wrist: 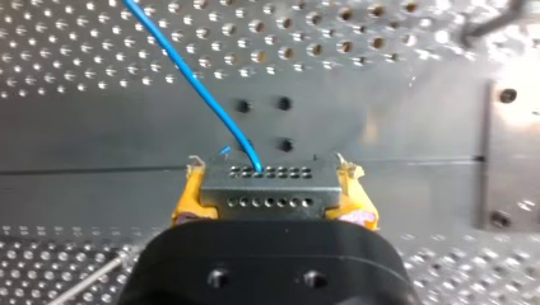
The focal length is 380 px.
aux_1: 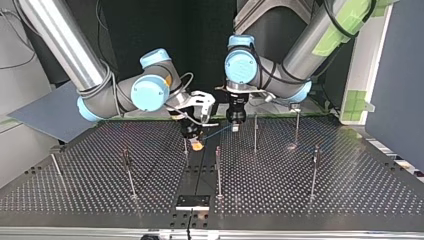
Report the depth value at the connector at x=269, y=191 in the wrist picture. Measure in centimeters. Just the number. 11.6
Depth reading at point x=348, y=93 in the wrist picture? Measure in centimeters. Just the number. 26.1
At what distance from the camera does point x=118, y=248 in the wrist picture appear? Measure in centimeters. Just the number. 33.7
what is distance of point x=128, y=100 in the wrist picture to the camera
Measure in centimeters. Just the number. 30.4
